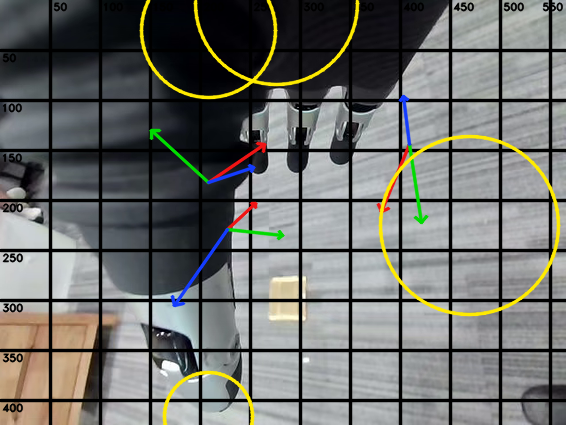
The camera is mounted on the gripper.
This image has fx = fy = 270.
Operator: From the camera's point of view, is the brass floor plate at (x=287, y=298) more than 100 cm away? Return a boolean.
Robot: false
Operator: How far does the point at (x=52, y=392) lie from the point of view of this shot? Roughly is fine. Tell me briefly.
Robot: Close to 90 cm.
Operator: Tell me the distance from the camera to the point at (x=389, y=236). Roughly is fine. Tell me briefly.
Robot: The depth is 61 cm.
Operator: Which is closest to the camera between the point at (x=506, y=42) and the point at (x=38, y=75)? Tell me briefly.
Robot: The closer one is the point at (x=38, y=75).
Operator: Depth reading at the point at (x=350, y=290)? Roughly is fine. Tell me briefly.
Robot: Estimated at 63 cm.
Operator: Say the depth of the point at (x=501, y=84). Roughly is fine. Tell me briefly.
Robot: Approximately 58 cm.
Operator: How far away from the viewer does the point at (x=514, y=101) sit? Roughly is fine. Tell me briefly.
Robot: Its depth is about 55 cm.
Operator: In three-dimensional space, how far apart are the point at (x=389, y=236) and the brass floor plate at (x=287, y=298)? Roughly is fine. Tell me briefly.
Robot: About 30 cm, straight-line.
